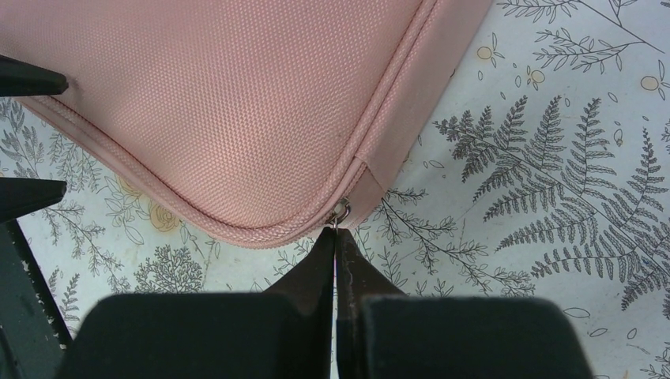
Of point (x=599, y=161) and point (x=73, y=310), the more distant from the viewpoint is point (x=73, y=310).
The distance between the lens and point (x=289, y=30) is 12.4 cm.
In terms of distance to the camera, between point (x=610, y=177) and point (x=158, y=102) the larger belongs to point (x=610, y=177).
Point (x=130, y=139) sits 13.6 cm from the camera.
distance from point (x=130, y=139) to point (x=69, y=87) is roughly 4.1 cm
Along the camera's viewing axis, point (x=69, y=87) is 14.5 cm out.
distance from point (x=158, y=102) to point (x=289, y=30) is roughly 5.8 cm
